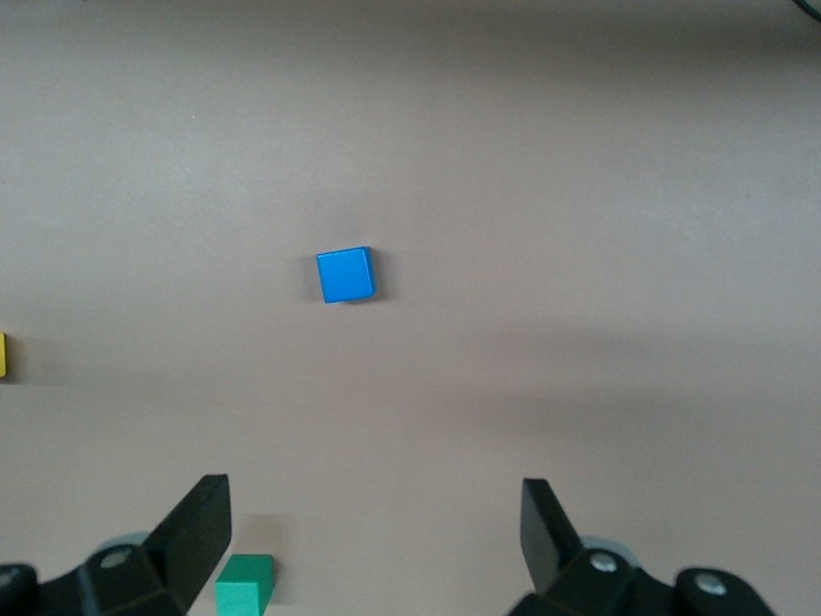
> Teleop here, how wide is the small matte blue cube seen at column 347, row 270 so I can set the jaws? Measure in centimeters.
It measures about 5.2 centimeters.
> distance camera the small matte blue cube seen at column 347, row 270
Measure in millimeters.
Roughly 492 millimeters from the viewpoint.
